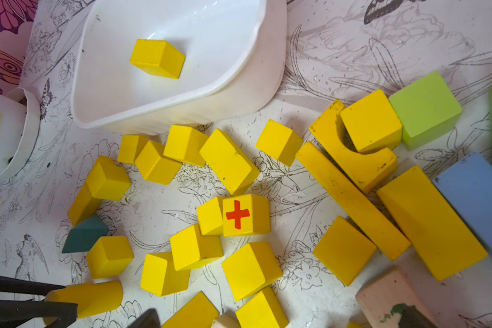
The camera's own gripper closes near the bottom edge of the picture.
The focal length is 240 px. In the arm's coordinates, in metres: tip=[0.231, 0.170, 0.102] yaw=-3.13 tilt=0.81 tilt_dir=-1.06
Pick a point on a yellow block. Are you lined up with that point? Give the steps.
Yellow block: at (446, 244)
Where the gripper would land if lowered vertically: (338, 287)
Error right in the picture ~ 0.068 m
Error up in the picture ~ 0.029 m
Picture right, in the arm's axes = (cos(yaw), sin(yaw)) = (cos(-3.13), sin(-3.13)) = (-1.000, -0.012)
Picture up, in the arm's axes = (-sin(yaw), cos(yaw)) = (0.012, -1.000)
Move = error right * picture right + error up * picture up = 0.068 * (-1.000, -0.012) + 0.029 * (0.012, -1.000) = (-0.068, -0.030) m
Target = tip + move = (0.231, 0.170) + (-0.068, -0.030) = (0.163, 0.140) m
Distance to move = sqrt((-0.068)**2 + (-0.030)**2) = 0.074 m
Lined up (within 0.02 m)? 0.074 >= 0.02, so no
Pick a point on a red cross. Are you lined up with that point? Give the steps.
Red cross: at (238, 214)
Where the gripper would land if lowered vertically: (338, 287)
Error right in the picture ~ -0.068 m
Error up in the picture ~ 0.050 m
Picture right, in the arm's axes = (cos(yaw), sin(yaw)) = (cos(-3.13), sin(-3.13)) = (-1.000, -0.012)
Picture up, in the arm's axes = (-sin(yaw), cos(yaw)) = (0.012, -1.000)
Move = error right * picture right + error up * picture up = -0.068 * (-1.000, -0.012) + 0.050 * (0.012, -1.000) = (0.069, -0.049) m
Target = tip + move = (0.231, 0.170) + (0.069, -0.049) = (0.300, 0.121) m
Distance to move = sqrt(0.069**2 + (-0.049)**2) = 0.085 m
Lined up (within 0.02 m)? 0.085 >= 0.02, so no
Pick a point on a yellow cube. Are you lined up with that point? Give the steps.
Yellow cube: at (157, 57)
Where the gripper would land if lowered vertically: (338, 287)
Error right in the picture ~ -0.181 m
Error up in the picture ~ 0.217 m
Picture right, in the arm's axes = (cos(yaw), sin(yaw)) = (cos(-3.13), sin(-3.13)) = (-1.000, -0.012)
Picture up, in the arm's axes = (-sin(yaw), cos(yaw)) = (0.012, -1.000)
Move = error right * picture right + error up * picture up = -0.181 * (-1.000, -0.012) + 0.217 * (0.012, -1.000) = (0.184, -0.215) m
Target = tip + move = (0.231, 0.170) + (0.184, -0.215) = (0.415, -0.045) m
Distance to move = sqrt(0.184**2 + (-0.215)**2) = 0.283 m
Lined up (within 0.02 m)? 0.283 >= 0.02, so no
